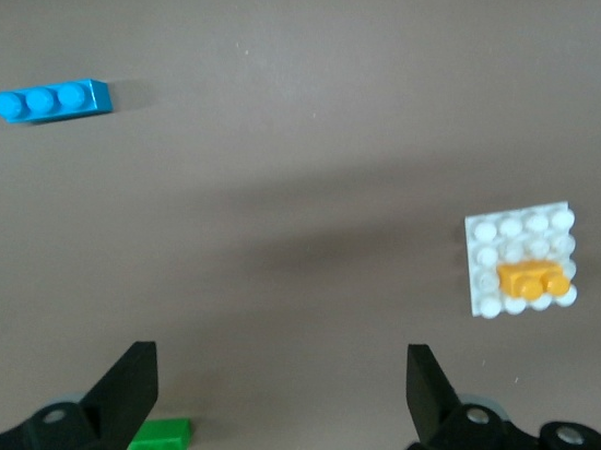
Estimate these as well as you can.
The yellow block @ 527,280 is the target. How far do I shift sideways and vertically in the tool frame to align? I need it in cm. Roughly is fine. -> Right 26 cm / down 6 cm.
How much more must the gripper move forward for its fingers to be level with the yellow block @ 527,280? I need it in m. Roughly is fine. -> 0.31 m.
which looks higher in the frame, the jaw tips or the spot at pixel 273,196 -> The spot at pixel 273,196.
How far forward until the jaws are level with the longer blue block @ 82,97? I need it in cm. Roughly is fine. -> 27 cm.
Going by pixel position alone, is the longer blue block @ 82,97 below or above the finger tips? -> Above.
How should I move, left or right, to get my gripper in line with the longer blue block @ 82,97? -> Left.
